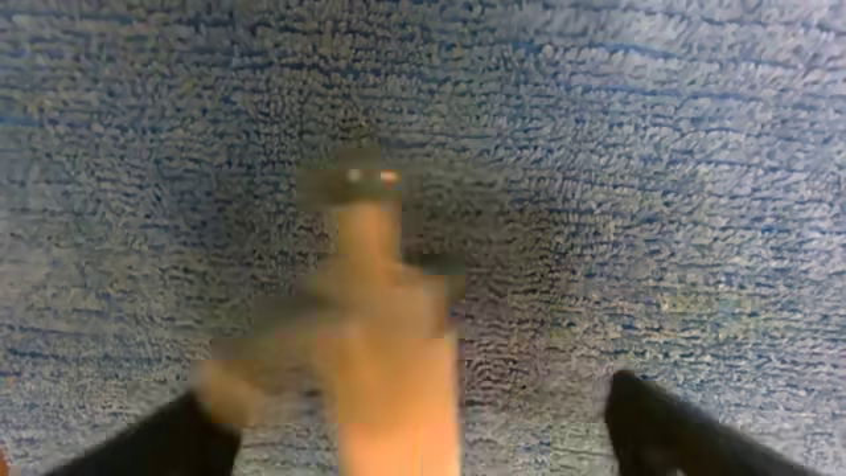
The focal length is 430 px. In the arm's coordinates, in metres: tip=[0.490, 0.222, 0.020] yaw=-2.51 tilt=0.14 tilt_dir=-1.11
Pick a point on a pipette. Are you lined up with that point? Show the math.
Pipette: at (365, 236)
Where the gripper would land: (417, 352)
Offset right in the picture ~ -0.013 m
Offset up in the picture ~ 0.031 m
Picture right, in the arm's axes = (cos(yaw), sin(yaw)) = (cos(-2.51), sin(-2.51)) = (-0.807, -0.590)
Picture up, in the arm's axes = (-sin(yaw), cos(yaw)) = (0.590, -0.807)
Move = offset right * picture right + offset up * picture up = -0.013 * (-0.807, -0.590) + 0.031 * (0.590, -0.807) = (0.029, -0.017) m
New position = tip + move = (0.490, 0.222) + (0.029, -0.017) = (0.519, 0.205) m
Distance to move = sqrt(0.029**2 + (-0.017)**2) = 0.034 m
Lined up (within 0.02 m)? 0.034 >= 0.02, so no
